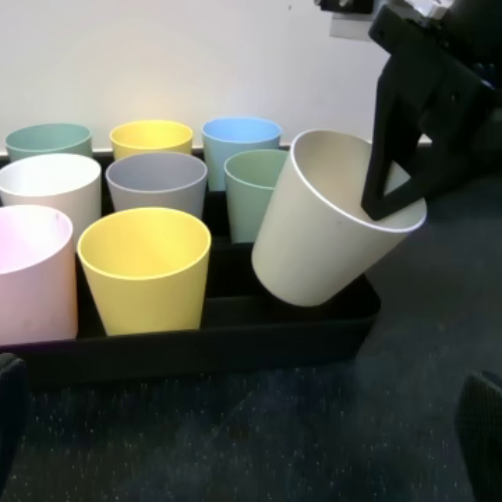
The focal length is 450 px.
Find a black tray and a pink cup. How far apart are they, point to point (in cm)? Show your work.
Black tray: pixel (200, 347), depth: about 27.8 cm
Pink cup: pixel (4, 272), depth: about 23.3 cm
Offset in the image plane: about 11.0 cm
Depth offset = 27.8 - 23.3 = 4.5 cm
Straight-line distance = sqrt(offset in the image plane^2 + depth offset^2) = sqrt(11.0^2 + 4.5^2) = 11.9 cm
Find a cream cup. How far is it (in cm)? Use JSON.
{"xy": [320, 222], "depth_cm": 22.2}
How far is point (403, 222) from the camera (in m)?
0.23
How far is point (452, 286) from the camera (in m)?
0.37
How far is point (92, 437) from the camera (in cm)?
25.3
